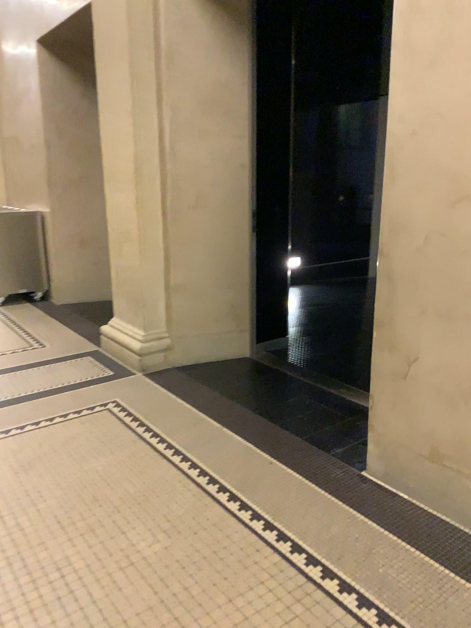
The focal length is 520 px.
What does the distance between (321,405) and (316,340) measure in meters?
0.63

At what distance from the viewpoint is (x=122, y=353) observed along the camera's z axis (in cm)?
397

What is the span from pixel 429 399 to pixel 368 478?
52 cm

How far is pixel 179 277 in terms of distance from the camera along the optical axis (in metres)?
3.71

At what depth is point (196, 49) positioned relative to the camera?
3.40 m

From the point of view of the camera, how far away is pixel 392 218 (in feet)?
6.87

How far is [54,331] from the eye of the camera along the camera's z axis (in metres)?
4.62

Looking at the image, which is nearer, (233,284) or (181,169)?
(181,169)

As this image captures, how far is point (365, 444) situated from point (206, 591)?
1.14m

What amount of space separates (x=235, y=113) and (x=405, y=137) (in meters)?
1.88

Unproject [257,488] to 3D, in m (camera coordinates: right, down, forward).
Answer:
(0.10, 0.80, 2.31)

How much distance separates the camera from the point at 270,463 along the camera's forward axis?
98.7 inches

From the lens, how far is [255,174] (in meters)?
3.77

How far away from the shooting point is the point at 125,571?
1815 millimetres

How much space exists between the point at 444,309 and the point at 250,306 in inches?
84.1

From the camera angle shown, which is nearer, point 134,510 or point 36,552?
point 36,552

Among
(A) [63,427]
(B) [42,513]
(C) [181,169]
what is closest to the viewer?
(B) [42,513]

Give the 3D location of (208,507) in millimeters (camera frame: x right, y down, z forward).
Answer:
(-108, 837, 2168)

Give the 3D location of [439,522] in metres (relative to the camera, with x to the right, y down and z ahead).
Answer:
(0.81, 0.85, 2.06)

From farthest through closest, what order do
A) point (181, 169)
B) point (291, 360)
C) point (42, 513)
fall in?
point (291, 360)
point (181, 169)
point (42, 513)

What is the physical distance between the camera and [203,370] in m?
3.75

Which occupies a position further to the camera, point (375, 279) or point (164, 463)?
point (164, 463)

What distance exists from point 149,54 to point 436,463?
2930mm
